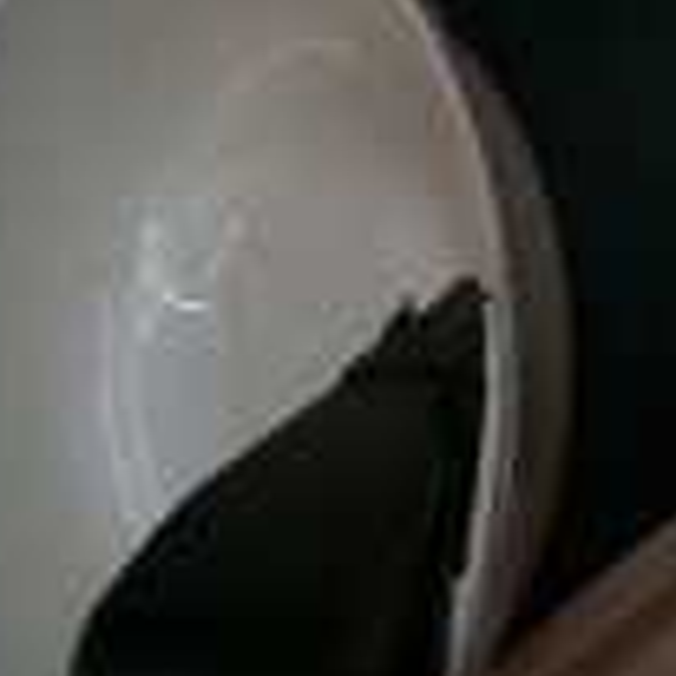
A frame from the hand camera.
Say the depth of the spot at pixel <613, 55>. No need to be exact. That's 18cm.
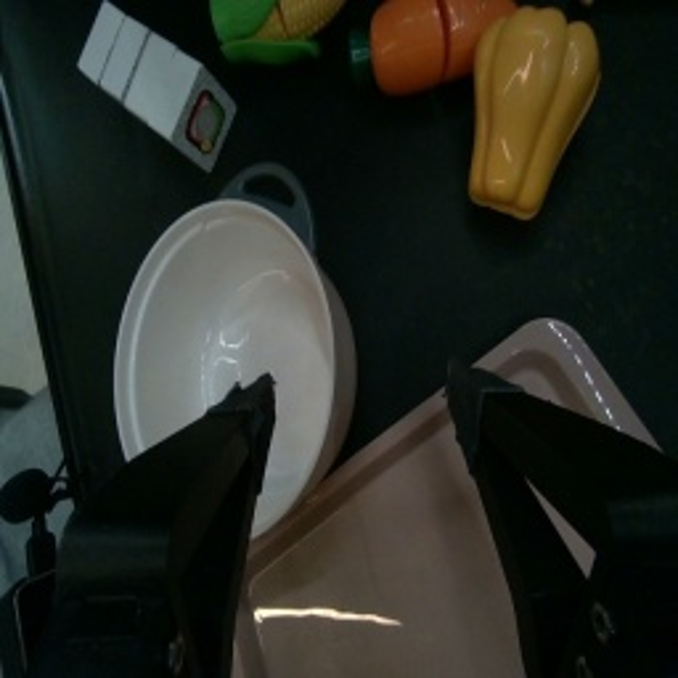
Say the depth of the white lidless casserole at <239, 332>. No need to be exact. That's 23cm.
